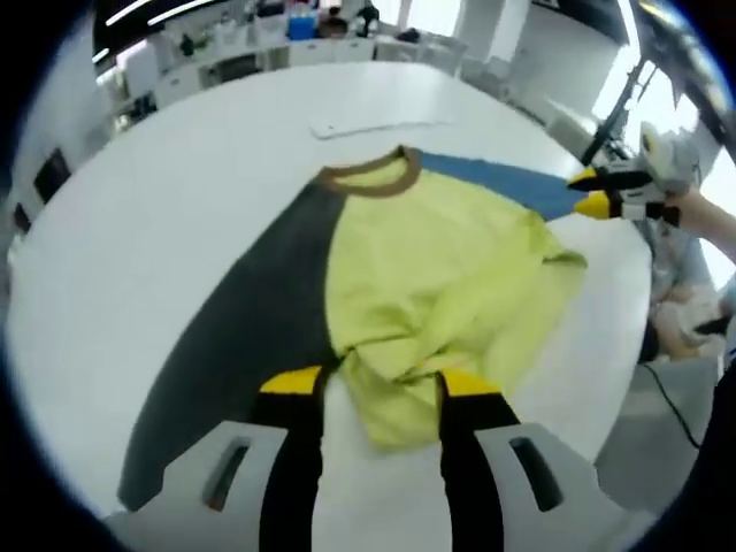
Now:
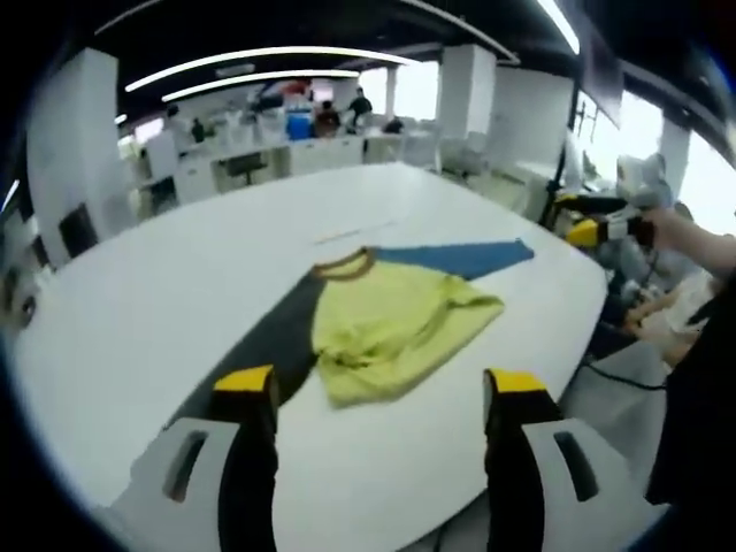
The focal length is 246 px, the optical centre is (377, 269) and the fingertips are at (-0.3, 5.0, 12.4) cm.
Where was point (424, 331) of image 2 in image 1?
[511, 304]
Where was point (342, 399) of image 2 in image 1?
[382, 439]
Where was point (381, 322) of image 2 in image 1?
[440, 278]
